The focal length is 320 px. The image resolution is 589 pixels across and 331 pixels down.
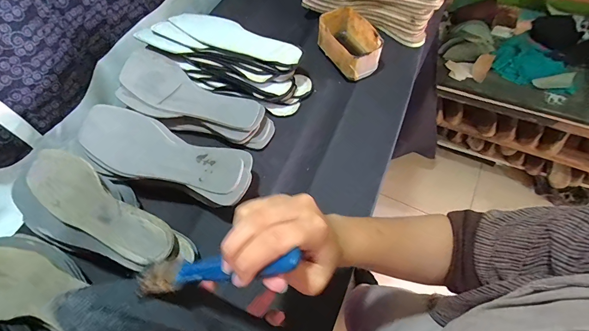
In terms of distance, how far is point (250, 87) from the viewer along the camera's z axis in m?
0.549

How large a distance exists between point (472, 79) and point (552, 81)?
0.666 ft

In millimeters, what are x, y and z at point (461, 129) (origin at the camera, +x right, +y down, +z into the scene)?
(581, -128, 1189)

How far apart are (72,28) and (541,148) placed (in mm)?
1351

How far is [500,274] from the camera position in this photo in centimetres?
31.5

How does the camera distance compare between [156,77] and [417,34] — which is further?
[417,34]

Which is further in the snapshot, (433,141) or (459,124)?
(433,141)

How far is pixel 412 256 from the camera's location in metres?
0.324

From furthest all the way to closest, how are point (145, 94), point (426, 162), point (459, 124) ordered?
point (426, 162)
point (459, 124)
point (145, 94)

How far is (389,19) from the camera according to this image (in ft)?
2.103

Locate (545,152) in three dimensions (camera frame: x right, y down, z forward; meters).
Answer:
(0.808, -0.046, 1.118)

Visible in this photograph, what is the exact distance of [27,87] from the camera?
0.534 meters

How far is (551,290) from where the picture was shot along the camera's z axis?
246 millimetres

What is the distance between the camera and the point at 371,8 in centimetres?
63.7

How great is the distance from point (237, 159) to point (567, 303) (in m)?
0.347

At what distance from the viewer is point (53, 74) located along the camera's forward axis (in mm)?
567

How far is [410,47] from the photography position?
2.134 ft

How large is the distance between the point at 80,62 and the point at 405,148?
1.121 meters

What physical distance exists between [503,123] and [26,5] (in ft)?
4.098

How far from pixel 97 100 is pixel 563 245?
2.725 feet

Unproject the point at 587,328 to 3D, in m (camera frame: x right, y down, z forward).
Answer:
(0.176, 0.098, 0.213)

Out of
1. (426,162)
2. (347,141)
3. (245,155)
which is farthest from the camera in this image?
(426,162)

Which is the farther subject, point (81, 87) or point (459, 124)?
point (459, 124)
